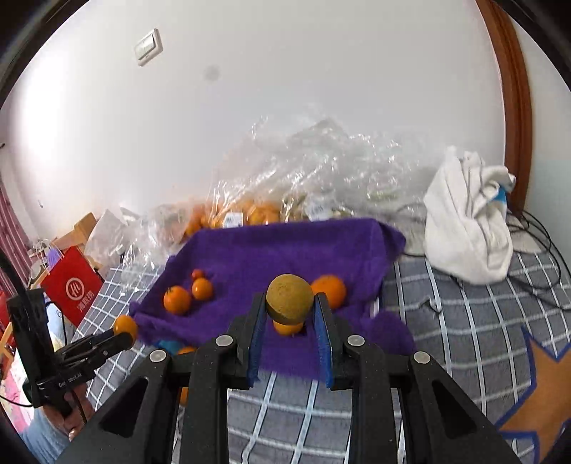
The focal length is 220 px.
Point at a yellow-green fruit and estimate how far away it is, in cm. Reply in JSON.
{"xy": [288, 295], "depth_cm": 10.7}
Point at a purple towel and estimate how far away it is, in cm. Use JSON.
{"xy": [241, 260], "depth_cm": 34.7}
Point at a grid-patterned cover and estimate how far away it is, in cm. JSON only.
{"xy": [288, 419], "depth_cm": 14.9}
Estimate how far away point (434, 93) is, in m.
0.28
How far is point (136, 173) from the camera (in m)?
0.53
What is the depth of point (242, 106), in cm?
38.3
